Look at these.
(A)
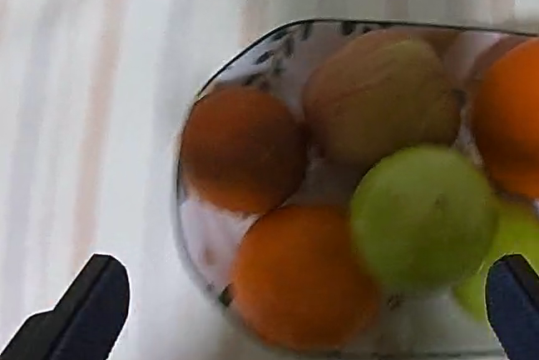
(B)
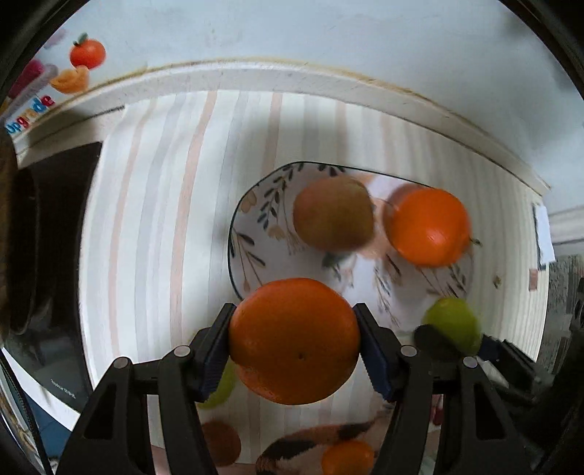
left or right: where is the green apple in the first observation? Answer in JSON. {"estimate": "right"}
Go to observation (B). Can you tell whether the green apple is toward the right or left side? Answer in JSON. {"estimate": "right"}
